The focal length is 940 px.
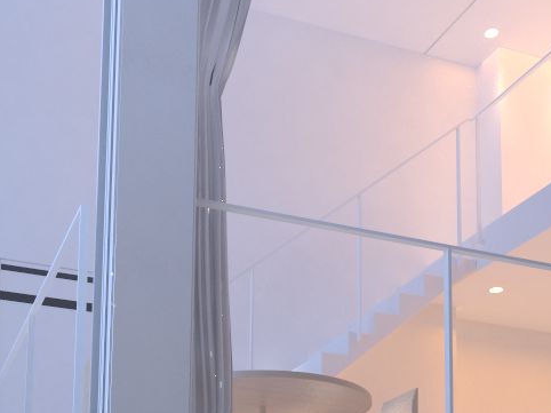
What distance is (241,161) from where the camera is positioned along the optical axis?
13.8 ft

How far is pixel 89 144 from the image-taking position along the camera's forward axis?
3943mm

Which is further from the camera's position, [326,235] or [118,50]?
[326,235]

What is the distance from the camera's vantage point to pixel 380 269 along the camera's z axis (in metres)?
4.26

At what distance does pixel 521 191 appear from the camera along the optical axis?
4.51m

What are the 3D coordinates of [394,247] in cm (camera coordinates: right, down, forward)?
(52, 19, 434)

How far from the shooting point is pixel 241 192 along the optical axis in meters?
4.14

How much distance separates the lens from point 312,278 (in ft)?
13.5

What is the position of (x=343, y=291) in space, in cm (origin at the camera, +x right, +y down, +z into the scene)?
(29, 36, 415)

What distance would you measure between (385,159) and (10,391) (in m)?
2.00

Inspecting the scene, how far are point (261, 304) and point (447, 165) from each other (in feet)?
3.93

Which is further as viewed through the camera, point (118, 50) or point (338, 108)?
point (338, 108)

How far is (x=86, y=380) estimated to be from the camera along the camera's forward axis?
8.30 feet

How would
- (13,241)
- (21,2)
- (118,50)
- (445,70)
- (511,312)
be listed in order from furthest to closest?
(445,70)
(511,312)
(21,2)
(13,241)
(118,50)

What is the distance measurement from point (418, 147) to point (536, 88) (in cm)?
62

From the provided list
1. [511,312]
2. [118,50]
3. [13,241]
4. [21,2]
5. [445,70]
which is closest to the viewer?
[118,50]

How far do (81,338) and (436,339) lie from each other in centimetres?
270

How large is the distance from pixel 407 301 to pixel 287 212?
0.69 m

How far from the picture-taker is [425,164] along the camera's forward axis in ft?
15.0

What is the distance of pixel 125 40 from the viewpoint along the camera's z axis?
6.21 feet

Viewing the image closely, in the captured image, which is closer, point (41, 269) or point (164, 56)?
point (164, 56)

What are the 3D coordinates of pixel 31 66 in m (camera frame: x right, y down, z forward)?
(-0.95, -0.51, 3.98)

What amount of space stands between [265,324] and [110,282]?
7.48ft
